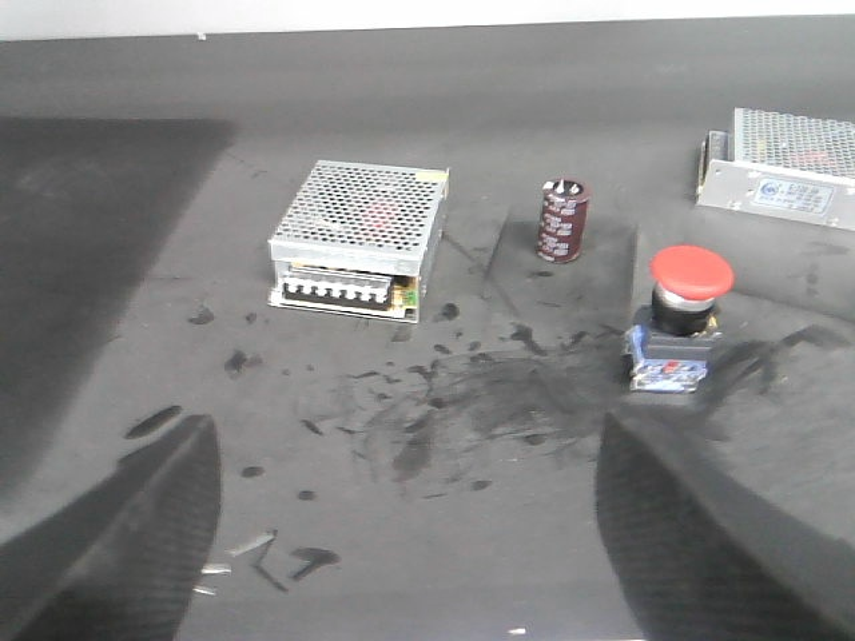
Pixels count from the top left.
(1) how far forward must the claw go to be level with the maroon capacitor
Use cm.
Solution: Around 31.6 centimeters to go.
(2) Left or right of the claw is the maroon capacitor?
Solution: Right, no doubt.
